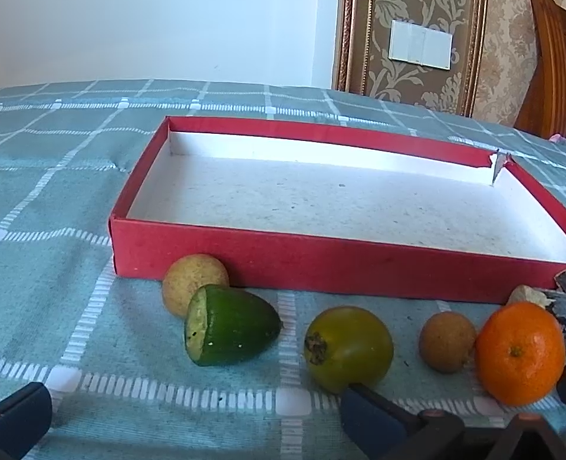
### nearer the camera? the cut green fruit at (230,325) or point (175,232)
The cut green fruit at (230,325) is the nearer one.

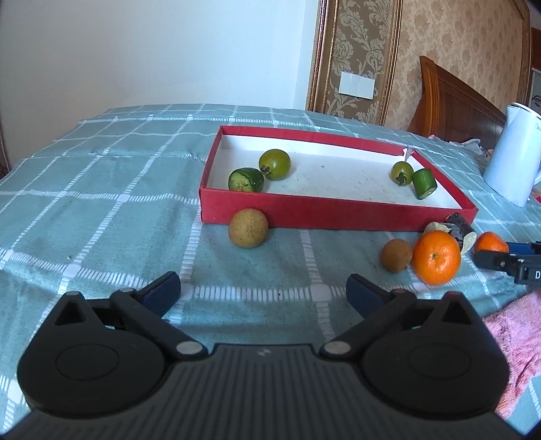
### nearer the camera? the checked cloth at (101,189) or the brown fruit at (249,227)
The brown fruit is the nearer one.

